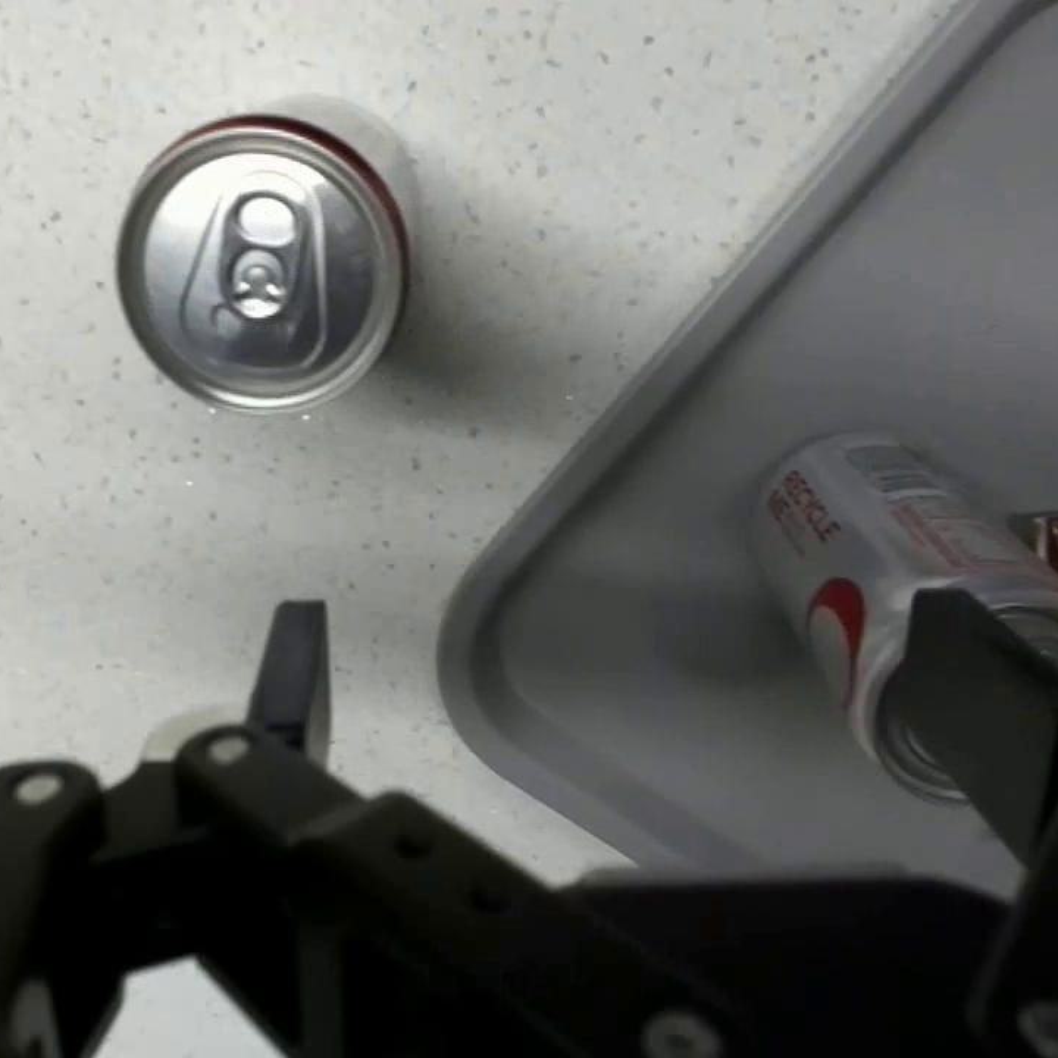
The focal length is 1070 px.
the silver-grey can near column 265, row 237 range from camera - 19.9 cm.
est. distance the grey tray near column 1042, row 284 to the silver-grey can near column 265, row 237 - 22.8 cm.
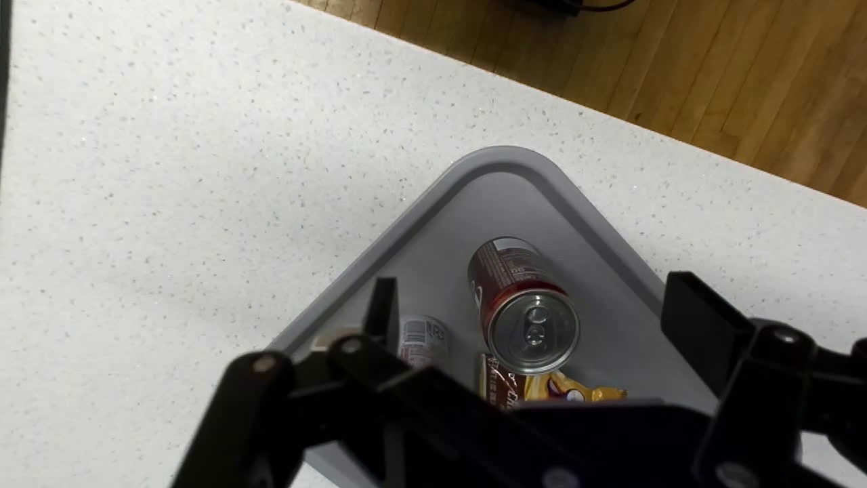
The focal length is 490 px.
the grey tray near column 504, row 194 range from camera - 36.5 cm.
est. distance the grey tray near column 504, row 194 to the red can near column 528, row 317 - 11.6 cm.
